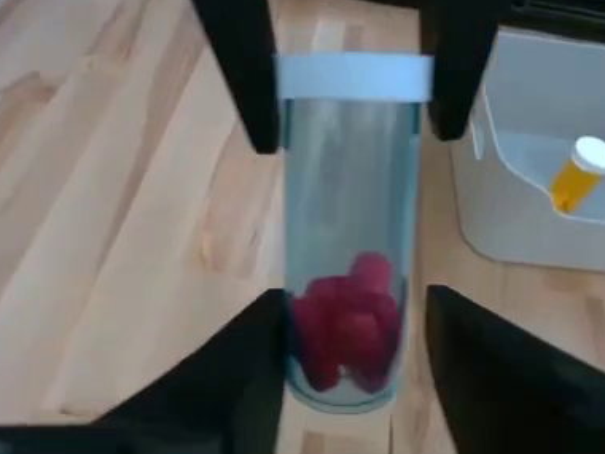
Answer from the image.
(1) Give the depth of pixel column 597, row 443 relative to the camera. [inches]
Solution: approximately 2.1 in
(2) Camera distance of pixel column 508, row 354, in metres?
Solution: approximately 0.073 m
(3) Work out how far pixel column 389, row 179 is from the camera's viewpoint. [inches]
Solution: approximately 3.0 in
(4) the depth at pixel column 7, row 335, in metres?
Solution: approximately 0.278 m
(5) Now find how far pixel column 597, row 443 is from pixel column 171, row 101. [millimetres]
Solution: approximately 387 mm
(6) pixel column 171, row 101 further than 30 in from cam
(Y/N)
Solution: N
